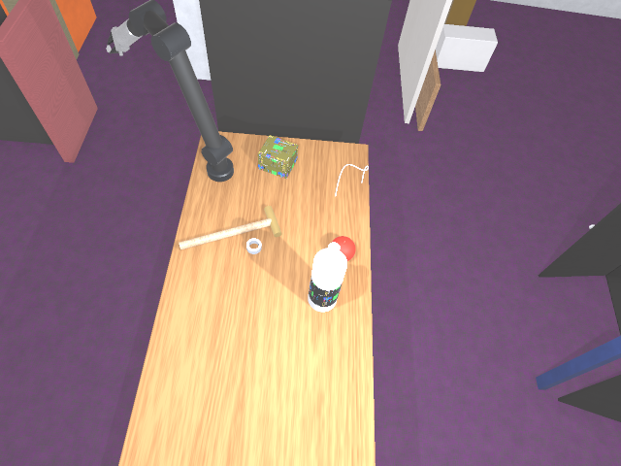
### How far away does the point at (x=367, y=232) sit from the point where this was shot?
A) 0.69 m B) 1.47 m C) 1.01 m
B)

### Judge whether the bottle near (x=327, y=278) lies more than 2 m away from the camera.
A) Yes B) No
B)

### ok so the point at (x=331, y=61) and the hammer near (x=237, y=230), which one is further away from the camera in this shot
A) the point at (x=331, y=61) B) the hammer near (x=237, y=230)
A)

### Estimate how far from the lens the box near (x=277, y=156) is.
A) 0.94 m B) 1.51 m
B)

### Need depth of the point at (x=295, y=146) from the camera.
A) 2.64 m B) 0.90 m C) 1.54 m
C)

### By what amount is the point at (x=375, y=286) deeper than the point at (x=260, y=162)?
A) 3.41 m B) 0.80 m C) 1.65 m D) 0.39 m
B)

### What's the z-distance of the point at (x=310, y=294) from the camera?
A) 2.73 m B) 1.26 m C) 0.59 m
B)

### What's the range from the camera to the point at (x=168, y=165)?
A) 1.34 m B) 2.68 m
B)

